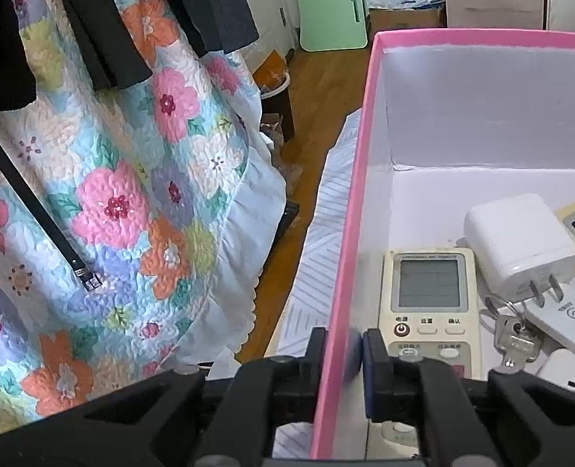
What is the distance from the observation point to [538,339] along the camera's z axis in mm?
198

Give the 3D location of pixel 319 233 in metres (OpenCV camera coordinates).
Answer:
(0.021, 0.000, 0.291)

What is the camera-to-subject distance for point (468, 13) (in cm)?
169.2

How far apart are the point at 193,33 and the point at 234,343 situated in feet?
2.52

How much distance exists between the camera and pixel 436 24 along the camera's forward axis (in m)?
1.87

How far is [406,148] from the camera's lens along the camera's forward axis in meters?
0.31

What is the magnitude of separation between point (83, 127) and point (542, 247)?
0.66 metres

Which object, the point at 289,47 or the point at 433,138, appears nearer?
the point at 433,138

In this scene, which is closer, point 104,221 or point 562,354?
point 562,354

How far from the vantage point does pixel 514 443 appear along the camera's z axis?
0.216ft

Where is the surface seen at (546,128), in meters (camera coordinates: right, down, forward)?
(0.181, -0.076, 0.266)

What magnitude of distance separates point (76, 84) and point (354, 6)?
1.92 meters

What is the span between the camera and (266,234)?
1209 millimetres

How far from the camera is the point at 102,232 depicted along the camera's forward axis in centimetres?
72.9

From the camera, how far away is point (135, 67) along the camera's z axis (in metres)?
0.78

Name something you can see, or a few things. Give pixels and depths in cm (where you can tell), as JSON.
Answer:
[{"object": "pink box", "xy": [346, 251]}, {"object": "floral quilt", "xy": [90, 203], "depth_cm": 69.5}, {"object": "white charger", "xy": [520, 241], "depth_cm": 21.4}]

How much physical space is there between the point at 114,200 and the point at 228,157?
1.353ft

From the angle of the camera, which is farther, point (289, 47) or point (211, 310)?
point (289, 47)
